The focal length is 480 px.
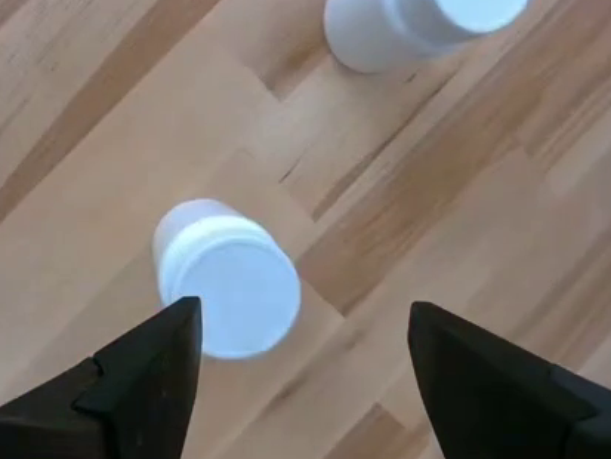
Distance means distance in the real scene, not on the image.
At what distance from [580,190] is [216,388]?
20.7 centimetres

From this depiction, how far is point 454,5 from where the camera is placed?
137 millimetres

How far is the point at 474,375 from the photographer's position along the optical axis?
3.20 inches

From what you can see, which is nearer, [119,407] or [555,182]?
[119,407]

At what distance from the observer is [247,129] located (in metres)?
0.193

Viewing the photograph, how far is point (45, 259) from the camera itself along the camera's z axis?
0.174 metres

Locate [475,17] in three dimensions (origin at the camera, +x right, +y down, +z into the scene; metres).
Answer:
(0.047, -0.060, 0.140)

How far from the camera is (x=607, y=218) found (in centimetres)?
26.5

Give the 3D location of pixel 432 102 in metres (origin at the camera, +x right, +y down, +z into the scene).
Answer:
(0.056, -0.056, 0.219)

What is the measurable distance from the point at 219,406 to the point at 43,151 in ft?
0.419

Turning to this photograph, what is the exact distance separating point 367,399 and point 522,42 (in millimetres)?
182

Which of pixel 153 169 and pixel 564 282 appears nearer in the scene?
pixel 153 169

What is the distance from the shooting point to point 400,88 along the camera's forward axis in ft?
0.697

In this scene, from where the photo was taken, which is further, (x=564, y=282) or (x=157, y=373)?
(x=564, y=282)

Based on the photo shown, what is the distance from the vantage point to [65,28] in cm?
16.5

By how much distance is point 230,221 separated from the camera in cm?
14.2

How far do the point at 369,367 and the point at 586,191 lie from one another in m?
0.145

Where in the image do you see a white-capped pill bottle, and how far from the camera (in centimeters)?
(227,280), 12.7 centimeters
